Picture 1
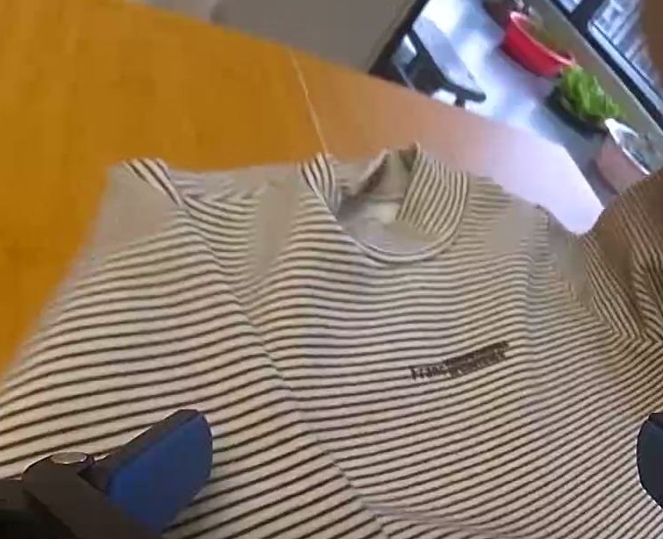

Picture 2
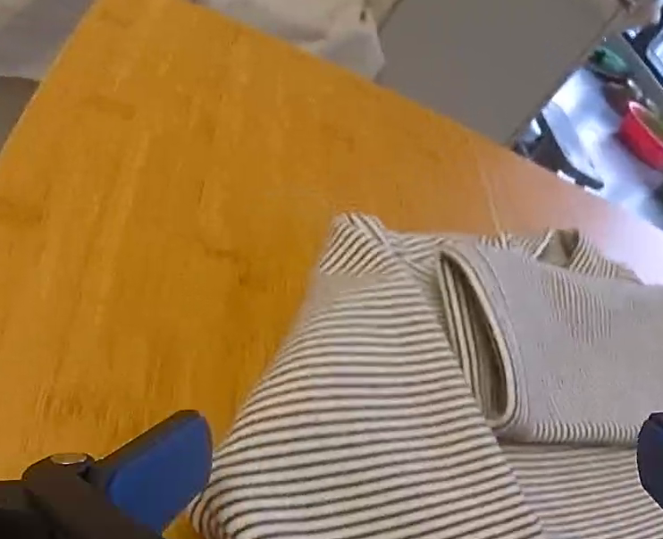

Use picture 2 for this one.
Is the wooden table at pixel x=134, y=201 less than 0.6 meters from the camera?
Yes
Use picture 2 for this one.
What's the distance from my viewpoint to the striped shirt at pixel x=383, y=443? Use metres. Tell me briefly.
0.208 meters or so.
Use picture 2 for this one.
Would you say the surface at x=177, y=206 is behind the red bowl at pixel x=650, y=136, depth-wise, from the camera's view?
No
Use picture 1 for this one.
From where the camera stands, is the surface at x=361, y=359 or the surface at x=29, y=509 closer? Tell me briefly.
That's the surface at x=29, y=509.
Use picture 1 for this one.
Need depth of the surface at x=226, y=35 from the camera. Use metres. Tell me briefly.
Looks like 0.405 meters.
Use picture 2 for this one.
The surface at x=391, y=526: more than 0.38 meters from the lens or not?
No
